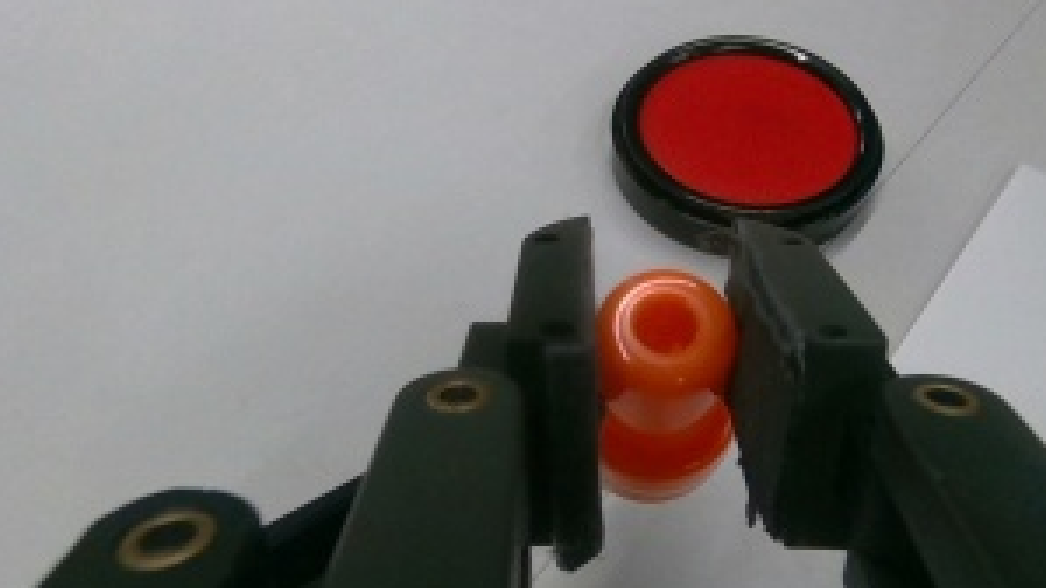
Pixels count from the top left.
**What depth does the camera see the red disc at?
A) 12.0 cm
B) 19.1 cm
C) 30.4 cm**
B) 19.1 cm

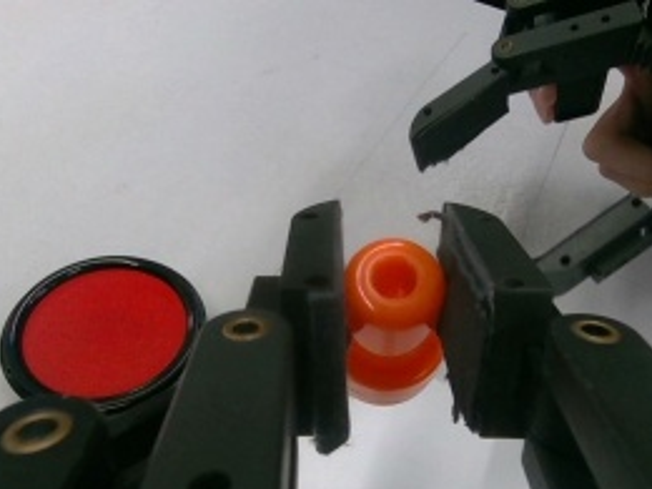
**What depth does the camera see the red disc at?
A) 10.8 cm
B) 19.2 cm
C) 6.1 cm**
B) 19.2 cm

